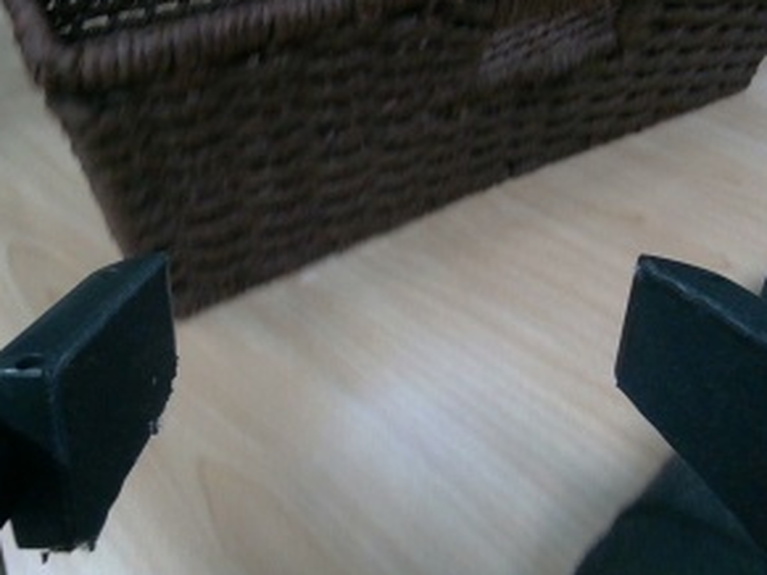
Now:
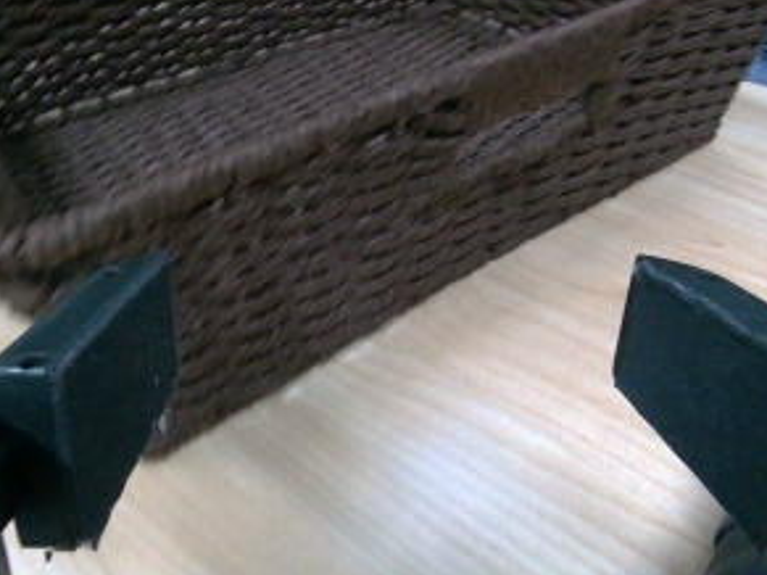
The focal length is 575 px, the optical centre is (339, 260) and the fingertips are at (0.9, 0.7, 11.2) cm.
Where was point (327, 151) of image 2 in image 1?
[359, 20]
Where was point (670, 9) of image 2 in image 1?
out of view
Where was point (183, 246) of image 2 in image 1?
[218, 97]
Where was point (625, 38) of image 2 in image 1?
out of view
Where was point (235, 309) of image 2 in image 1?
[262, 176]
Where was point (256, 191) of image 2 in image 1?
[290, 51]
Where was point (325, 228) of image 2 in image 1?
[352, 105]
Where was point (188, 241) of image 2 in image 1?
[224, 93]
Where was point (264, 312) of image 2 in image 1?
[289, 184]
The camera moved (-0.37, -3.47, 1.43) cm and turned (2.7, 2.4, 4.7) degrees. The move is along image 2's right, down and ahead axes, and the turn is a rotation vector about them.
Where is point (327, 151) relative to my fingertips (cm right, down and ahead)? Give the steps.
In image 1: (359, 20)
Lens distortion: small
Corrected for the turn = (359, 20) rotated by (-2.7, -2.4, -4.7) degrees = (317, 51)
Parallax in y = 51 − 151 = -100 px
Pixels from centre = 51 − 260 = -209 px
Depth = (focal length × move down − pixels from centre × move ahead) ÷ parallax = (575 × (-3.47) − (-209) × 1.43) ÷ (-100) = (-1995.25 − (-298.87)) ÷ (-100) = -1696.38 ÷ (-100) = 17.0 cm
Right of the camera = (x − centre x) × depth ÷ focal length = (327 − 339) × 17.0 ÷ 575 = -0.4 cm
Down from the camera = (y − centre y) × depth ÷ focal length = (151 − 260) × 17.0 ÷ 575 = -3.2 cm
Offset = (right, down, depth) − fingertips = (-0.4, -3.2, 17.0) − (0.9, 0.7, 11.2) = (-1.3, -3.9, 5.8) cm
Would the fingertips close on that exact spot? no
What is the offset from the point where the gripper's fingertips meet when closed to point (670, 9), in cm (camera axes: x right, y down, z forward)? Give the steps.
In image 1: out of view, so can't triangulate
Depth by eye ≈ 23.1 cm
Right of the camera ≈ 13.5 cm
Down from the camera ≈ -10.2 cm
Offset = (right, down, depth) − fingertips = (13.5, -10.2, 23.1) − (0.9, 0.7, 11.2) = (12.6, -10.9, 11.9) cm
Would the fingertips close on that exact spot? no
